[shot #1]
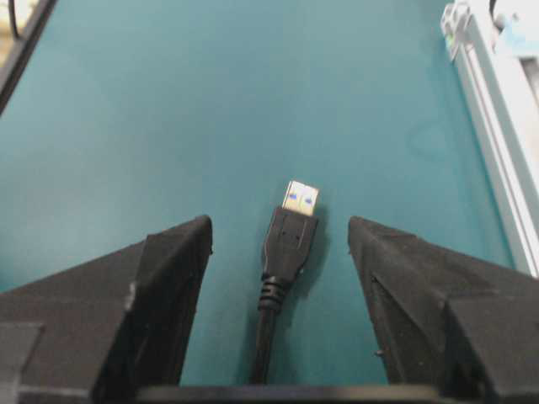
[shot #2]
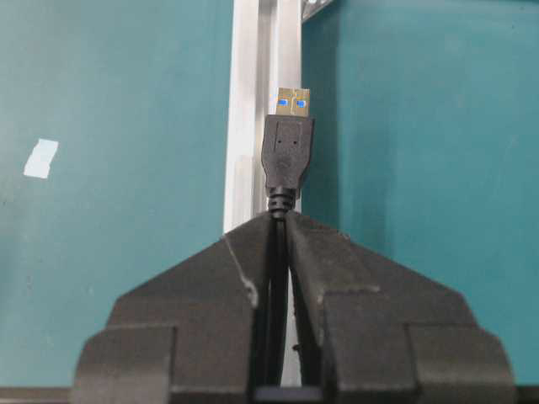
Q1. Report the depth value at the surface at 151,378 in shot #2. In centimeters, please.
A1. About 6.5 cm from the camera.

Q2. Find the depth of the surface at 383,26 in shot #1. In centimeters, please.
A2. Close to 27.7 cm.

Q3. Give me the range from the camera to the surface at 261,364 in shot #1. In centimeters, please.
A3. Roughly 17.5 cm.

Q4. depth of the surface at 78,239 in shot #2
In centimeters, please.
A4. It's 22.8 cm away.

